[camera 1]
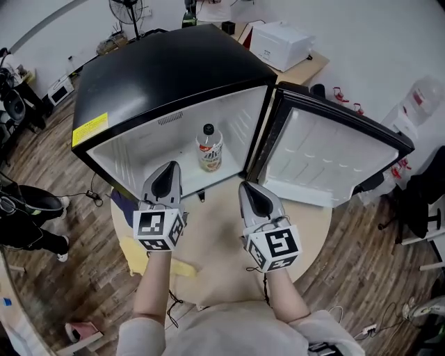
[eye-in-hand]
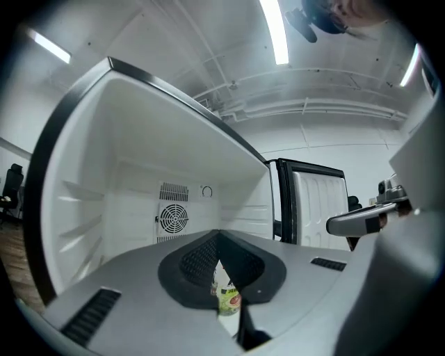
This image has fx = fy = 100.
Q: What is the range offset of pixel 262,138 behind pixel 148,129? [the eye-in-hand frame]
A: about 80.1 in
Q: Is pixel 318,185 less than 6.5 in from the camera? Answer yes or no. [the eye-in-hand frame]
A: no
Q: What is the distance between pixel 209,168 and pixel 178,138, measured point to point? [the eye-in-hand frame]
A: about 4.9 in
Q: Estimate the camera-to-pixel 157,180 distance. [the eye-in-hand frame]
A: about 10.2 in
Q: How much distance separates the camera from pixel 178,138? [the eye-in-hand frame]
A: about 6.0 in
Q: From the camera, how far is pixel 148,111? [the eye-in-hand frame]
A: about 3.7 in
